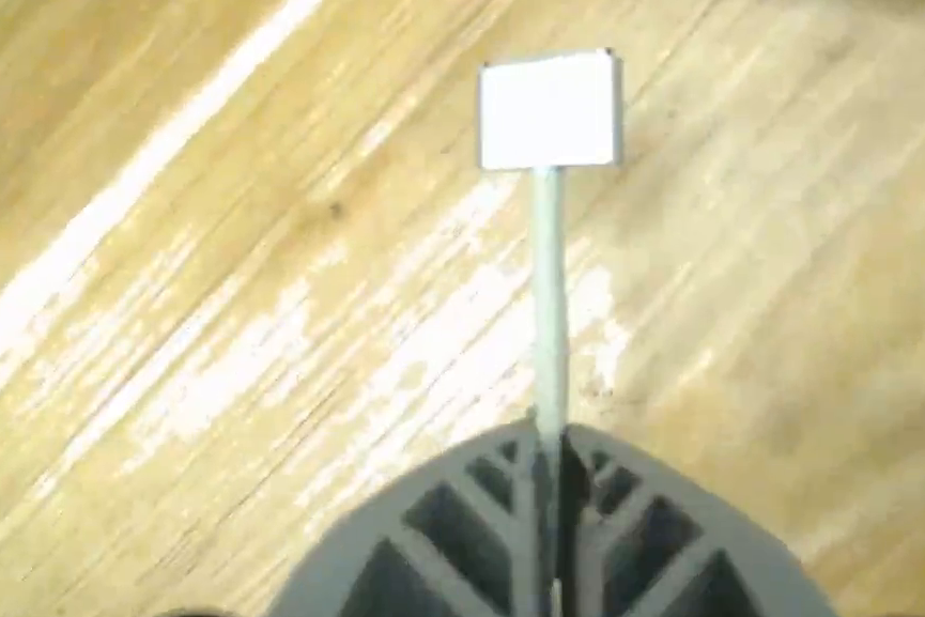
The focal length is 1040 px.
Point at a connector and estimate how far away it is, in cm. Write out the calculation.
Pixel: (548, 113)
Endpoints: (549, 55), (551, 168)
Apparent span = √((551 - 549)² + (168 - 55)²) = 113 px
Physical span ≈ 1.3 cm
Depth = focal length × physical span / apparent span = 1040 × 1.3 / 113 = 12.0 cm
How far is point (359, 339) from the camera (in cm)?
16.4
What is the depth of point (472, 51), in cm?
16.8
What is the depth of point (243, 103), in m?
0.174
